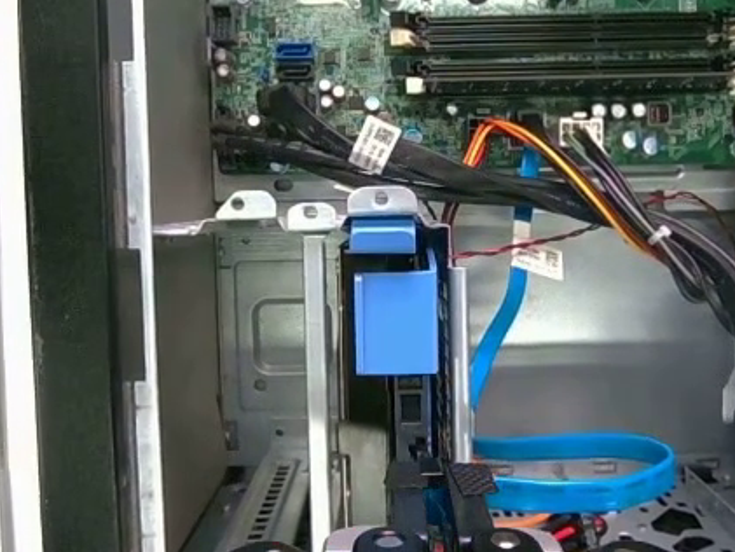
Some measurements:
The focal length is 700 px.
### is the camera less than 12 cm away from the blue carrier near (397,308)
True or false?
False

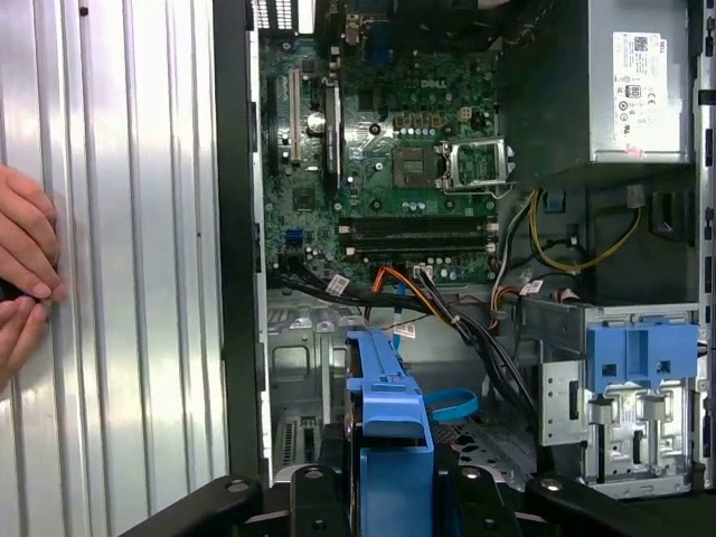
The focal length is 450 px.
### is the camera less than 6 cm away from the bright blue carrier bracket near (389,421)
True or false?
False

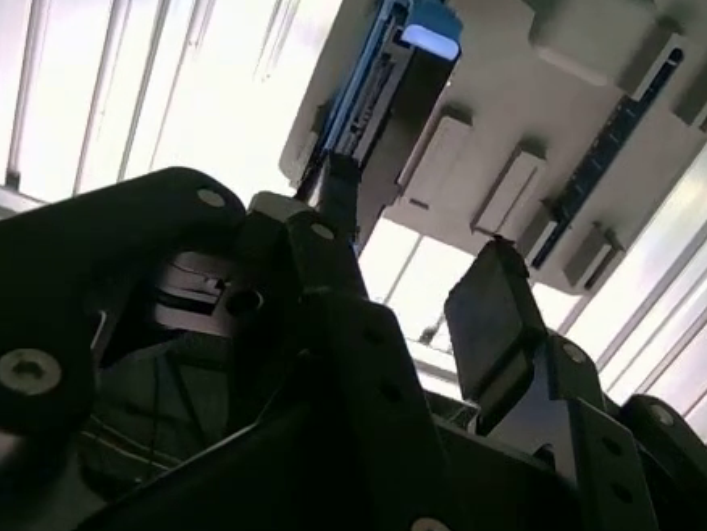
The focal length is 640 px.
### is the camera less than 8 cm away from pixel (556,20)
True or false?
False

